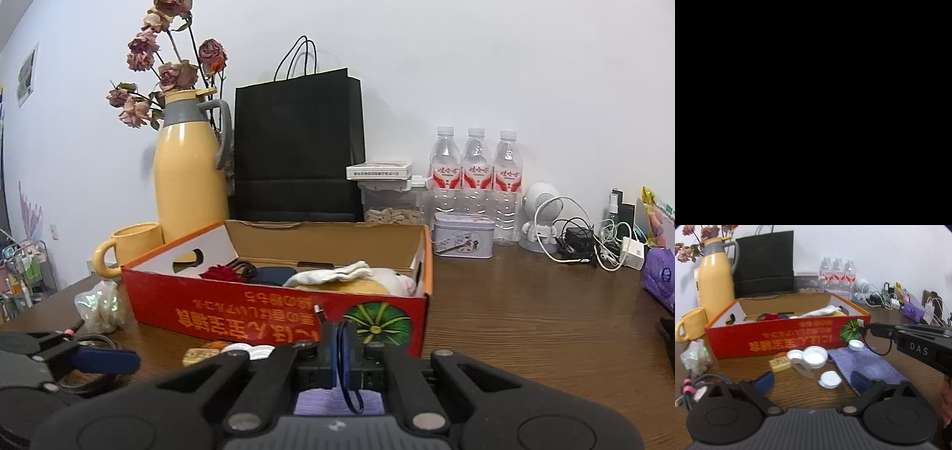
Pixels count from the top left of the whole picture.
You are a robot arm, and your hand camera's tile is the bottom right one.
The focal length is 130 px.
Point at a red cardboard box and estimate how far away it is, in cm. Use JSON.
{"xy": [778, 339], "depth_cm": 21.9}
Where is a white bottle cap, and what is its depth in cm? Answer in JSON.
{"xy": [829, 379], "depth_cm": 17.4}
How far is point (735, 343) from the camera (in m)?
0.202
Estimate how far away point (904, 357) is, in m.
0.233
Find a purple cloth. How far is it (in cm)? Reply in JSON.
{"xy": [865, 365], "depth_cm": 21.1}
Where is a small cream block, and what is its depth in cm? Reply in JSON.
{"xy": [779, 364], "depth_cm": 19.8}
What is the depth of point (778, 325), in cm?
20.5
